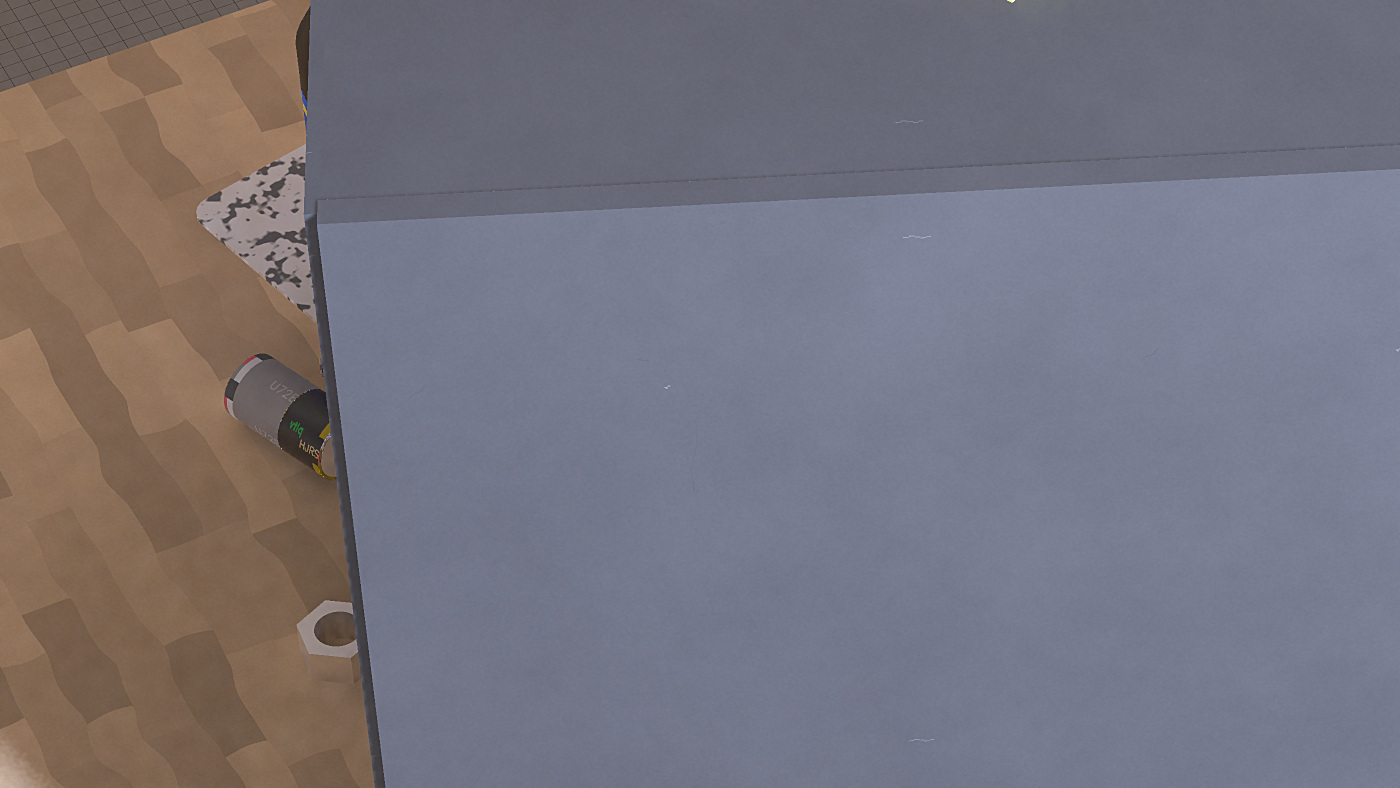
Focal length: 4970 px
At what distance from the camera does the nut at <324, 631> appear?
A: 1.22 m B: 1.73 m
B
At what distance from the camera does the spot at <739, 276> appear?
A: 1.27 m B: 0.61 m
A
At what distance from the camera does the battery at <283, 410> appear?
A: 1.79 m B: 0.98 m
A
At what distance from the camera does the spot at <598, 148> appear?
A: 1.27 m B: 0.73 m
A
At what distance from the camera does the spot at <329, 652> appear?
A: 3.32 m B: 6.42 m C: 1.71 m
C
